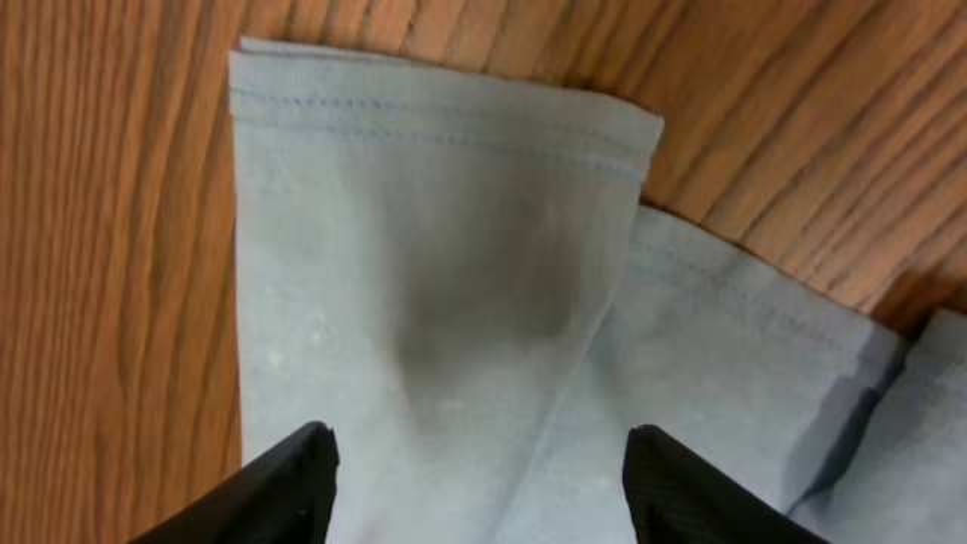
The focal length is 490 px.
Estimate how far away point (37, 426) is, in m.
0.187
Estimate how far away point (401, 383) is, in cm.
14.4
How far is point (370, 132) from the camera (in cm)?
11.8
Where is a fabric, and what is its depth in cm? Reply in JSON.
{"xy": [491, 316], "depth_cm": 13.3}
